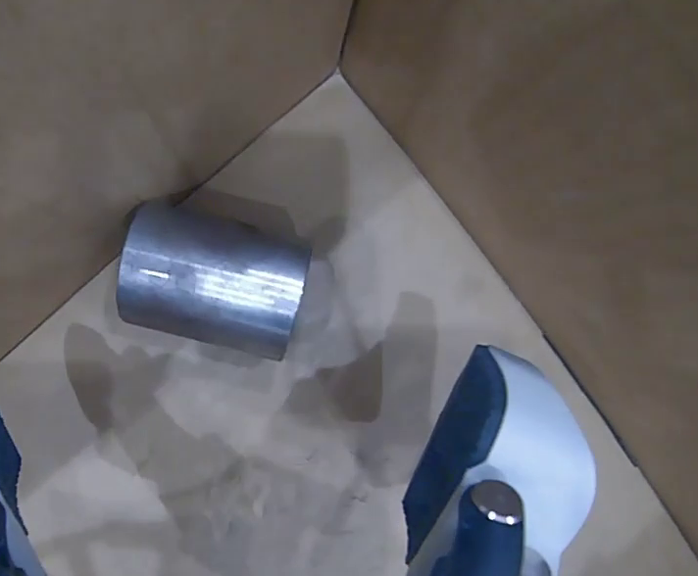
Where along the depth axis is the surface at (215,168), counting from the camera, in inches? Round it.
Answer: 6 in
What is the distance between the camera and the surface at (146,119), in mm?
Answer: 100 mm
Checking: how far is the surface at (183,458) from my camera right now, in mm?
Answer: 159 mm
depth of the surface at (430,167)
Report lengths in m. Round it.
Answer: 0.16 m
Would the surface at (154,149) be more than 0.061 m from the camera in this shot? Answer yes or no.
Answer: yes
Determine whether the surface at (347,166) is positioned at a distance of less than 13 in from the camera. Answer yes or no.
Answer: yes
